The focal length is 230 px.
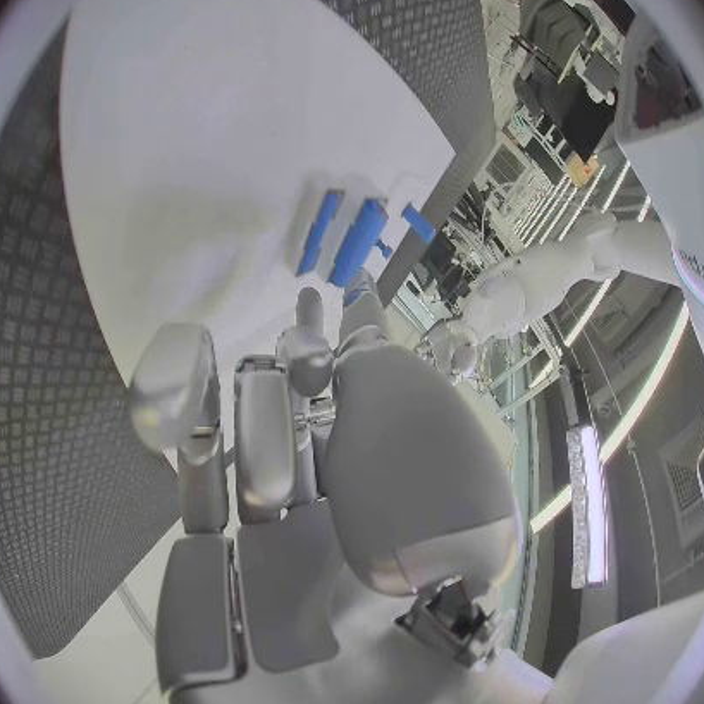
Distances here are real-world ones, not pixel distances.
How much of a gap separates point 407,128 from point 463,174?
1.180ft

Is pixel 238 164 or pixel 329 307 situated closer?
pixel 238 164

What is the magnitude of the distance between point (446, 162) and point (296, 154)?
0.279 m

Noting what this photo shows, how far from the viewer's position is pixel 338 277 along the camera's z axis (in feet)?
0.580

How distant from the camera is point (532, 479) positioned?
1.653m

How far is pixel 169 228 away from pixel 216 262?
0.031 m

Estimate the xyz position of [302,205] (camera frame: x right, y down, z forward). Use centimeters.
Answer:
(-2.9, -6.8, 12.3)

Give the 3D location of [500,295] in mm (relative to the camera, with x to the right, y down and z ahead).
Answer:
(252, -79, 340)

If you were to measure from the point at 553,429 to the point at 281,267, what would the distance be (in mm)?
2770

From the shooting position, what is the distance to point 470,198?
68.3 cm

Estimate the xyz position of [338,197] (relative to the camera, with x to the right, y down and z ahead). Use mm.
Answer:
(-8, -74, 126)

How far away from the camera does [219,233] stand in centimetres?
8.9

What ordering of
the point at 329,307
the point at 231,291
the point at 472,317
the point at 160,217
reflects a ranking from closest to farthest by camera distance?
the point at 160,217
the point at 231,291
the point at 329,307
the point at 472,317

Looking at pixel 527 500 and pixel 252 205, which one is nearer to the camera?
pixel 252 205

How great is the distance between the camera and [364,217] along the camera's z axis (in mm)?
145

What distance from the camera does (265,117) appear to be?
69 mm

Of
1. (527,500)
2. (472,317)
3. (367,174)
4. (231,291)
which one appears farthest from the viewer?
(527,500)

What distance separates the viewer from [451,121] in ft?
0.640

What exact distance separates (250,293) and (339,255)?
6.9cm

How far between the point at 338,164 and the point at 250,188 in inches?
2.36

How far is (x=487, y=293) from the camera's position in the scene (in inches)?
13.70

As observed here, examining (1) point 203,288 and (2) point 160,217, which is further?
(1) point 203,288

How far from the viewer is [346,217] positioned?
147 millimetres
